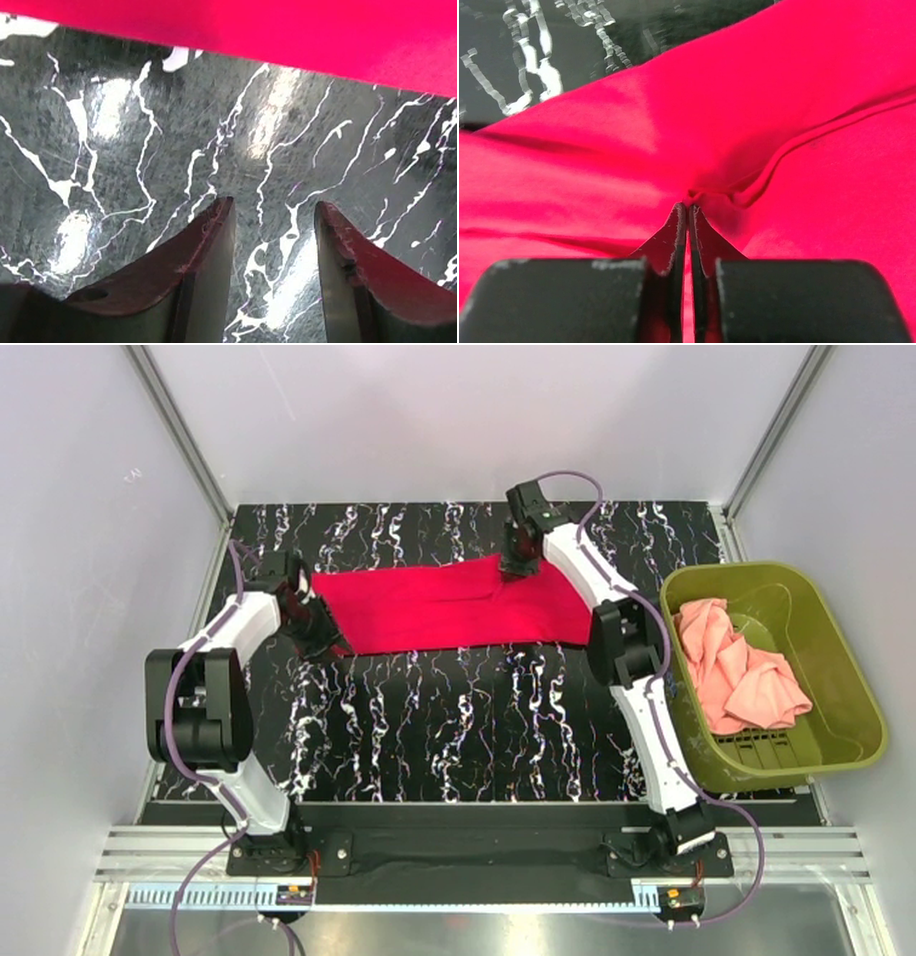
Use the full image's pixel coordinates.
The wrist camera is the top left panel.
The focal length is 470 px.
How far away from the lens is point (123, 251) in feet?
0.70

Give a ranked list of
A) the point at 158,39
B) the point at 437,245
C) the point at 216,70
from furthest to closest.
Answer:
the point at 437,245
the point at 216,70
the point at 158,39

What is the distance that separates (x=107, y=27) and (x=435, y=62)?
0.13 m

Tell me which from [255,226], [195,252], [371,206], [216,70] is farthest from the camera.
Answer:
[371,206]

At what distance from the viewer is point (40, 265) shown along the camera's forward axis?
8.03 inches

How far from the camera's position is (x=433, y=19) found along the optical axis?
179 millimetres

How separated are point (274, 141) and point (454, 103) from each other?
9.6 cm

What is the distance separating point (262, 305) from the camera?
10.91 inches

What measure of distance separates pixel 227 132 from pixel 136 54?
1.95 inches

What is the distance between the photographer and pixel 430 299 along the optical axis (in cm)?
7.1

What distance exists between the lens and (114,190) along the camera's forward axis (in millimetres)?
192

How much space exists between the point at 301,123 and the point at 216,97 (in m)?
0.04

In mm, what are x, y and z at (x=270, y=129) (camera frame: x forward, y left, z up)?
(197, -18, 18)

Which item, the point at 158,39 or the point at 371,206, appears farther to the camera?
the point at 371,206

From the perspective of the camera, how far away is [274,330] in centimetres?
29.8

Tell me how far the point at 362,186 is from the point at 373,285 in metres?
0.17

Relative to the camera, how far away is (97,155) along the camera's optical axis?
180 millimetres

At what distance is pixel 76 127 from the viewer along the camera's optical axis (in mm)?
170

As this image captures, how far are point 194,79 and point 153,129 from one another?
25 millimetres

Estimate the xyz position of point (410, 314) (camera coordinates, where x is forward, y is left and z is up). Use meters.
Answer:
(0.061, -0.024, -0.019)

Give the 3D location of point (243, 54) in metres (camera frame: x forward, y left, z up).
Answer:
(0.164, -0.005, 0.041)

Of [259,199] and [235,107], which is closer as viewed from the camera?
[235,107]

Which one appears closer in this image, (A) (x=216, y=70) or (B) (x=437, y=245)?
(A) (x=216, y=70)
